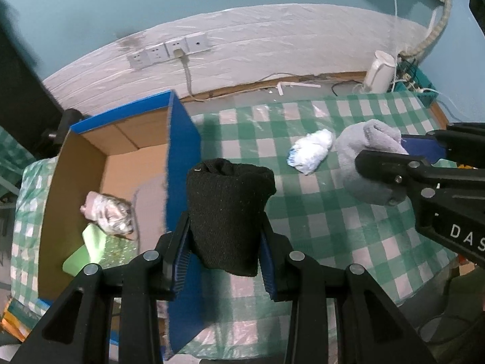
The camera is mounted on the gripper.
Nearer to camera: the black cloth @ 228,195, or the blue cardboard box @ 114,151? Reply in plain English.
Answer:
Comparing how far the black cloth @ 228,195 and the blue cardboard box @ 114,151 are from the camera, the nearer is the black cloth.
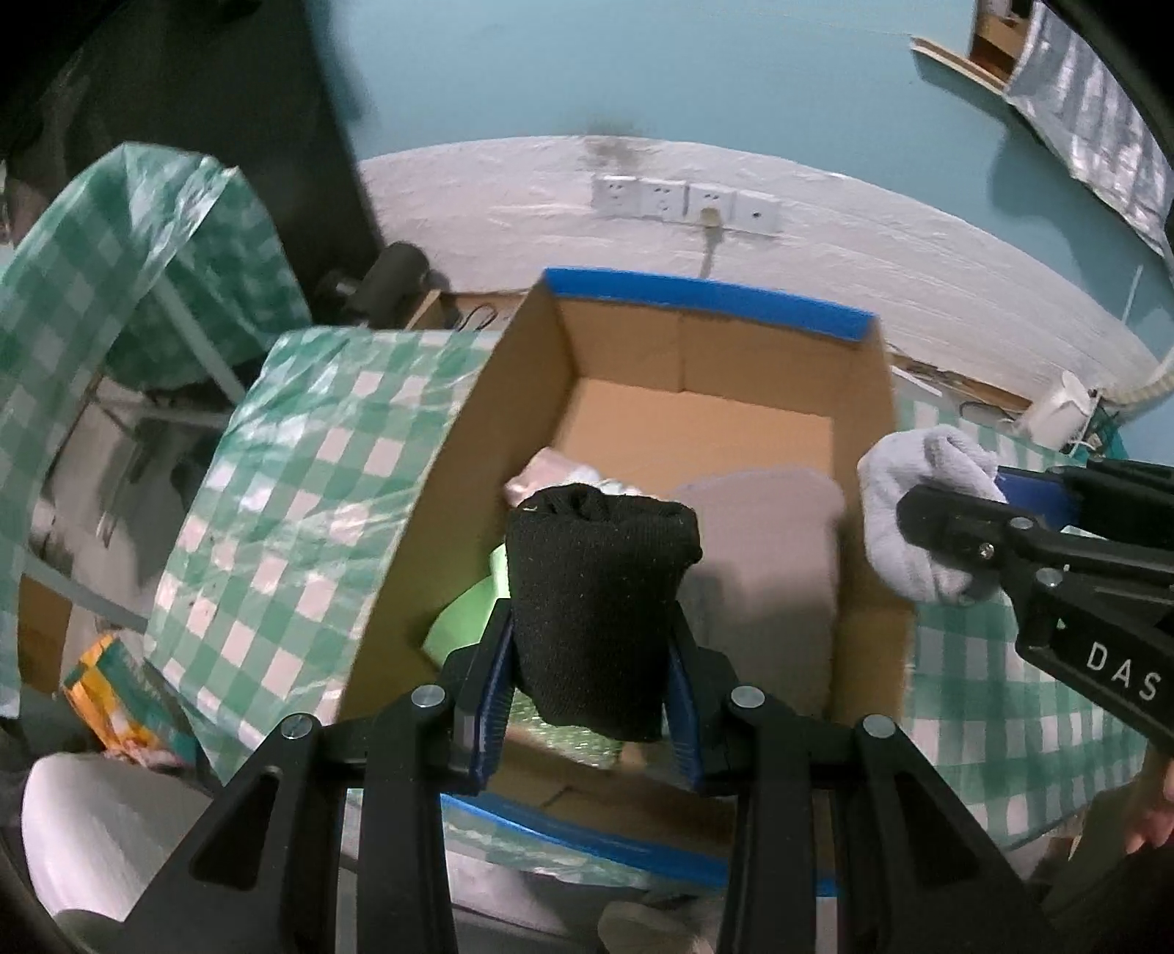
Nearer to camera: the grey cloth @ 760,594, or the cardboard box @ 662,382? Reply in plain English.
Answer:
Comparing how far the grey cloth @ 760,594 and the cardboard box @ 662,382 are from the camera, the nearer is the grey cloth.
